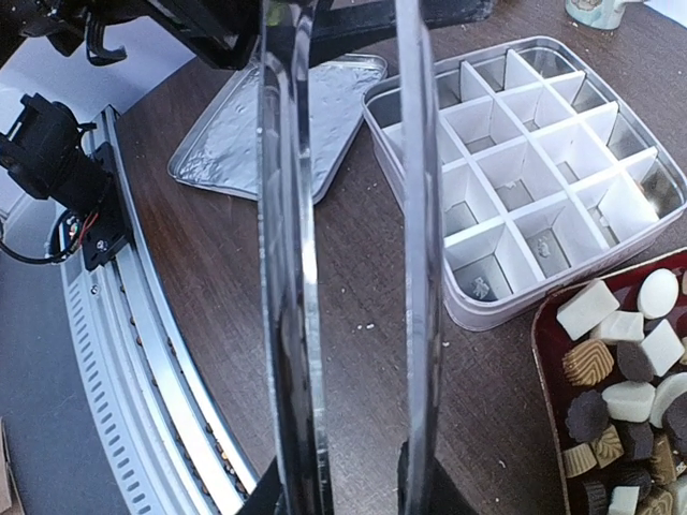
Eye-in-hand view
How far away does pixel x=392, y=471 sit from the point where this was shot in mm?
195
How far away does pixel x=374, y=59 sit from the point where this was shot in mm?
333
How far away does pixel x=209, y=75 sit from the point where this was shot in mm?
416
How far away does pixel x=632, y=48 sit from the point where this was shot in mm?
282
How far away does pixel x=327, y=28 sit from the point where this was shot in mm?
100
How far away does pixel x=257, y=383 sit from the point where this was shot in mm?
239
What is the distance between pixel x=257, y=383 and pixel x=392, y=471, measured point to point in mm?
109
